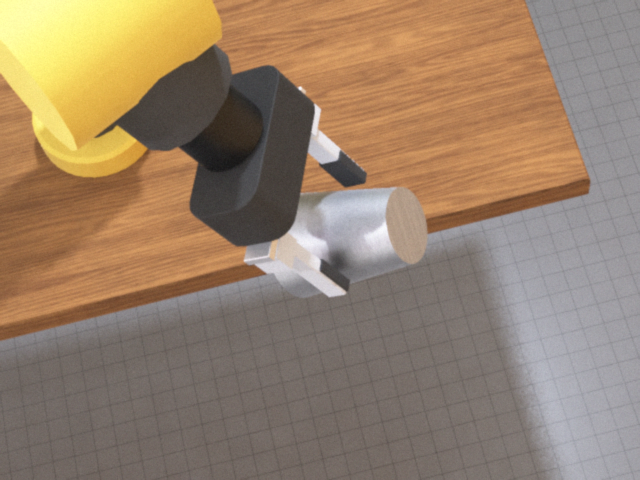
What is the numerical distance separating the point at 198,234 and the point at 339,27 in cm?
25.7

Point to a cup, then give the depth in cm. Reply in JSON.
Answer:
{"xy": [357, 233], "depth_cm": 83.5}

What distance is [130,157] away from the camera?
4.296 ft

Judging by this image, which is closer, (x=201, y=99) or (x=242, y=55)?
(x=201, y=99)

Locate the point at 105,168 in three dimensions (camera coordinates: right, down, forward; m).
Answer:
(-0.202, -0.067, 1.305)

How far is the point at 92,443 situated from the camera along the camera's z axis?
2.114 metres

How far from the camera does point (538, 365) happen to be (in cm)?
209.9

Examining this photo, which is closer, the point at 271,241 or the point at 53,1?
the point at 53,1

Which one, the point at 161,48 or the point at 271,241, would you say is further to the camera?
the point at 271,241

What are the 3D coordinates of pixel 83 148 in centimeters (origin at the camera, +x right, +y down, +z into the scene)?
(-22.1, -8.5, 129.6)

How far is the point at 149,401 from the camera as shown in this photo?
2.135 meters

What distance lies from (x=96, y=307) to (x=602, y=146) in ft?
3.939

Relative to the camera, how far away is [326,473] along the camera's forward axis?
2.059m

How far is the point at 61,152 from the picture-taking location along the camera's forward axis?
1.296 meters

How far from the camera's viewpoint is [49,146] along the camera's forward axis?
1301mm

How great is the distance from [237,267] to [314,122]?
0.445 meters

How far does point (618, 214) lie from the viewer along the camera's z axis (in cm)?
219.5

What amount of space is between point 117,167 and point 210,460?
87.1 cm
